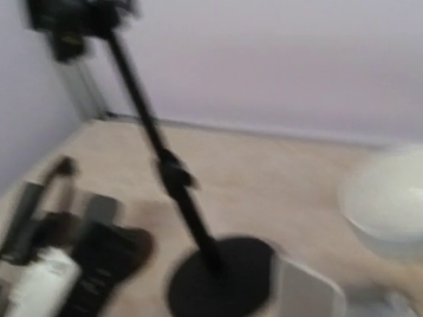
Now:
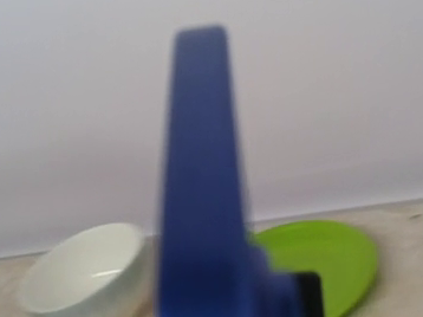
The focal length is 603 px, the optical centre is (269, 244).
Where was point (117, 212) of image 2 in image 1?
[419, 122]
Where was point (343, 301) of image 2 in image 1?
out of view
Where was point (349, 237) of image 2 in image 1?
out of view
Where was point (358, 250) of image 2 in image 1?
out of view
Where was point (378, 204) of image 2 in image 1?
out of view
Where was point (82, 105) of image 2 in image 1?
[420, 11]
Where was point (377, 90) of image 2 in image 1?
out of view
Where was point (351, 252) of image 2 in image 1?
out of view
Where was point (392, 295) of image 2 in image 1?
out of view
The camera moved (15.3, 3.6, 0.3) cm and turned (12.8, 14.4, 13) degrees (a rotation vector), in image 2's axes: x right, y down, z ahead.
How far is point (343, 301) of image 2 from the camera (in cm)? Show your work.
Same point in image 1: out of view, so can't triangulate
Depth by eye ≈ 43.7 cm
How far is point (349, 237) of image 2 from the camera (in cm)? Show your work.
Same point in image 1: out of view, so can't triangulate
Depth by eye ≈ 49.2 cm
